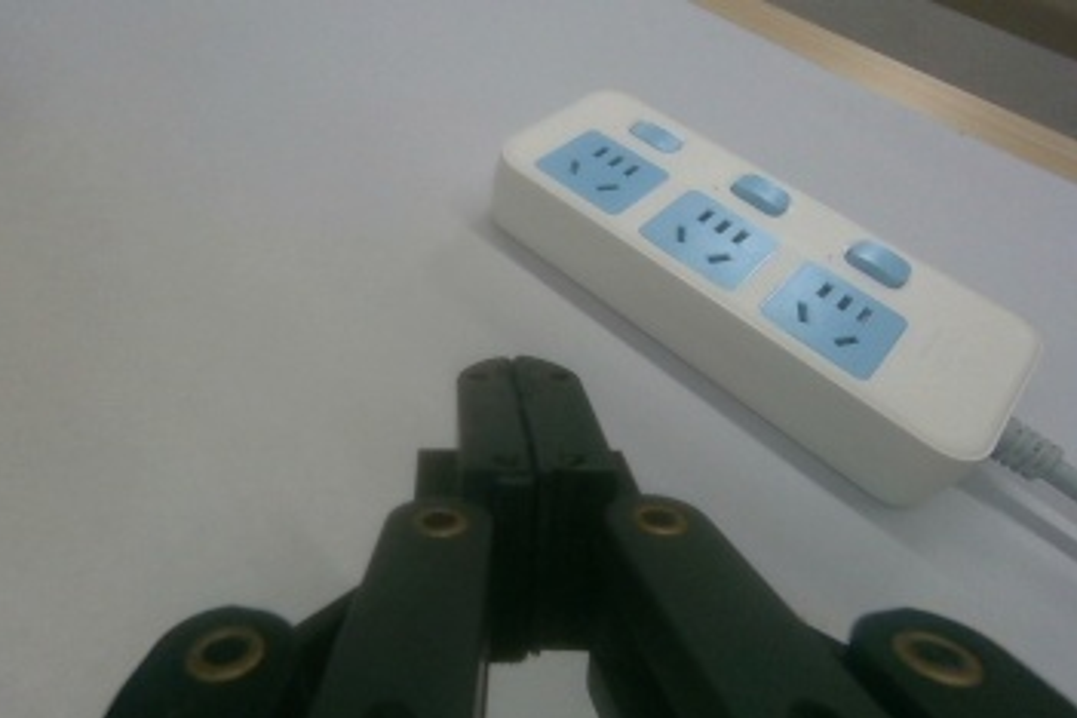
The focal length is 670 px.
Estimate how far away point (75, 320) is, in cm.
20.0
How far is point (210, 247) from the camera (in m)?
0.223
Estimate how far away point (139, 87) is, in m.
0.271
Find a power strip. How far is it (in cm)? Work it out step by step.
Pixel: (863, 351)
Endpoints: (506, 145), (1000, 438)
Span in the image = √((1000 - 506)² + (438 - 145)²) = 574 px
Actual span ≈ 16.4 cm
Distance from the camera = focal length × actual span / span in the image = 670 × 16.4 / 574 = 19.1 cm
